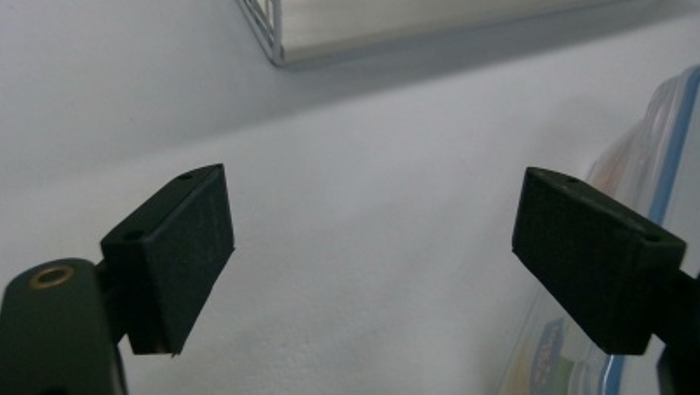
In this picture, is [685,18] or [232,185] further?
[685,18]

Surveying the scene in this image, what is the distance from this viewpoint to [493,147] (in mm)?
226

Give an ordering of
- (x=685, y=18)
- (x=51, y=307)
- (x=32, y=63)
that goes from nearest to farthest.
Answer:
1. (x=51, y=307)
2. (x=32, y=63)
3. (x=685, y=18)

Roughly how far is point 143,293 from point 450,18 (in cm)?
26.8

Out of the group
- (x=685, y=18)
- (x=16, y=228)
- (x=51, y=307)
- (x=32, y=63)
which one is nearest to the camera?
(x=51, y=307)

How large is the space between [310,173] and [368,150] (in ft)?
0.118

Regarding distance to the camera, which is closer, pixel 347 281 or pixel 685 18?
pixel 347 281

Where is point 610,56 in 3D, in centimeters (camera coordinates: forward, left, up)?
(29.5, -20.4, 11.1)

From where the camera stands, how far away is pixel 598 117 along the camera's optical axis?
25.5 centimetres

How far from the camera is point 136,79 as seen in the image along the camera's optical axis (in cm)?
21.0

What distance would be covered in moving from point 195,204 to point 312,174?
0.367ft

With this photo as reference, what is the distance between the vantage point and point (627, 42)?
12.12 inches

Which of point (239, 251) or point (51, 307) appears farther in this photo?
point (239, 251)

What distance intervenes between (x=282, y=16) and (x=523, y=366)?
234 millimetres

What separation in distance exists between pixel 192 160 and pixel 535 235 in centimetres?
15.9

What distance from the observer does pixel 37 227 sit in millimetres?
160

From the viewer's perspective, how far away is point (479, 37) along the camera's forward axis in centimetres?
28.0

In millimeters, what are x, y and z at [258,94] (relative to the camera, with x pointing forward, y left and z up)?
(219, 53, 60)

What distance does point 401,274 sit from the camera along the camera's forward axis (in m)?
0.175

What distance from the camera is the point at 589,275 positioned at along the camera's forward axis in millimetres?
81

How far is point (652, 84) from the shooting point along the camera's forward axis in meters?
0.283

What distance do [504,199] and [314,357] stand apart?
131mm

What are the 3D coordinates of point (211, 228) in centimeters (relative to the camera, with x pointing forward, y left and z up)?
(9.3, 3.4, -0.8)
